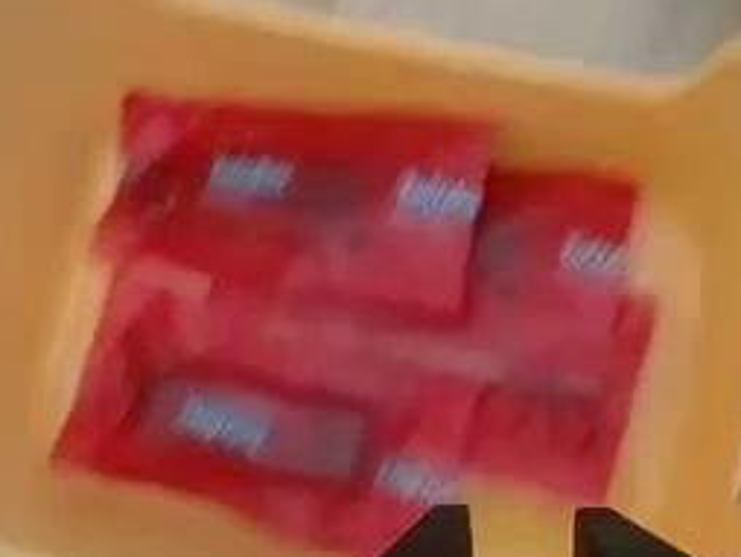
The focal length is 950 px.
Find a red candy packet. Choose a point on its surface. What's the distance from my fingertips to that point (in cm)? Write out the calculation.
Where the fingertips would meet: pixel (539, 550), depth: about 11.0 cm
Red candy packet: pixel (310, 202), depth: about 25.9 cm
Ahead = object depth - fingertip depth = 25.9 - 11.0 = 14.9 cm
Right of the fingertips: about -4.9 cm
Down from the fingertips: about -6.9 cm
Total distance = sqrt(ahead^2 + right^2 + down^2) = sqrt(14.9^2 + (-4.9)^2 + (-6.9)^2) = 17.1 cm
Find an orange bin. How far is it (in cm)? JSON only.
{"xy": [51, 27], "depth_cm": 22.7}
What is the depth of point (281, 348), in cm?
26.0
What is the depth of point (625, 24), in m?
0.277
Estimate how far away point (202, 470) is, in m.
0.260
